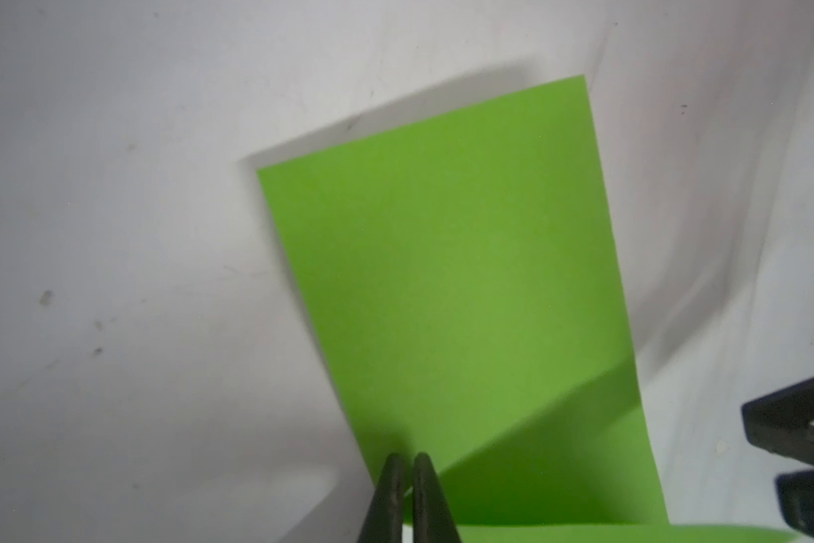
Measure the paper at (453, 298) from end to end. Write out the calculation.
Physical span ≈ 12.1 cm
Endpoints: (420, 122), (496, 525)
Span in pixels = √((496 - 420)² + (525 - 122)²) = 410 px
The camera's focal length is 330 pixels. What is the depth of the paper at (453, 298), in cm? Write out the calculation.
Depth = focal length · physical span / span in pixels = 330 · 12.1 / 410 = 9.7 cm
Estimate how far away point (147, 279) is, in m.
0.075
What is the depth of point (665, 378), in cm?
13.8
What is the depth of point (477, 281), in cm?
10.4
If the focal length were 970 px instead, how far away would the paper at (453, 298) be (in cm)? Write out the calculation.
Depth = focal length · physical span / span in pixels = 970 · 12.1 / 410 = 28.6 cm
